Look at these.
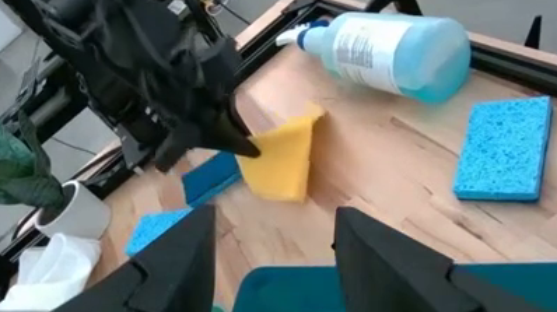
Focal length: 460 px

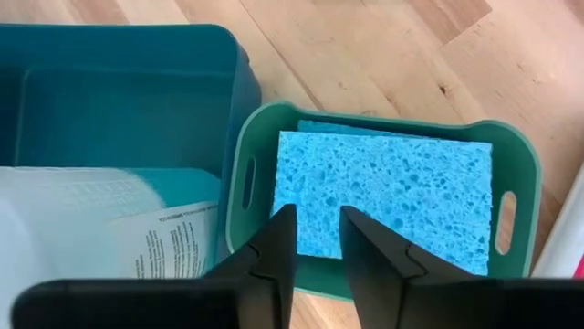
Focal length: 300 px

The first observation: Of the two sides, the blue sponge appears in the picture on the right.
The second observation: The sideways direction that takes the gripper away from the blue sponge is left.
